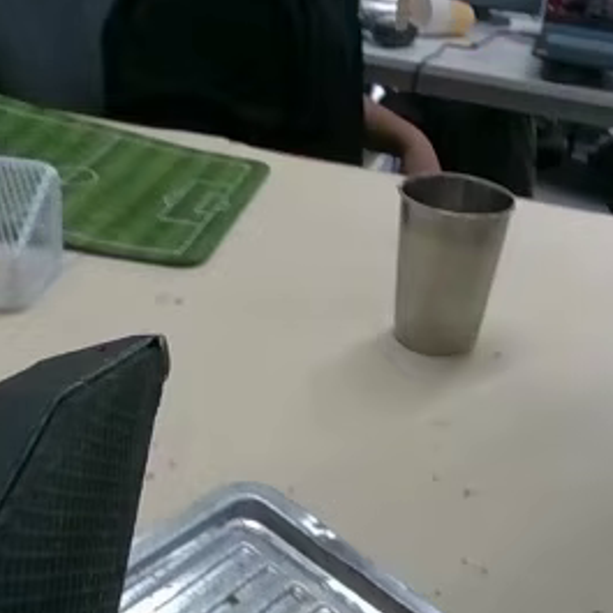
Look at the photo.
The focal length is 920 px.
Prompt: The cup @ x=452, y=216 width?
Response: 5.3 centimeters

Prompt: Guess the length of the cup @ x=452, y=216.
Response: 10.0 centimeters

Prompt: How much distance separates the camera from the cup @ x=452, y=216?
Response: 45.8 centimeters

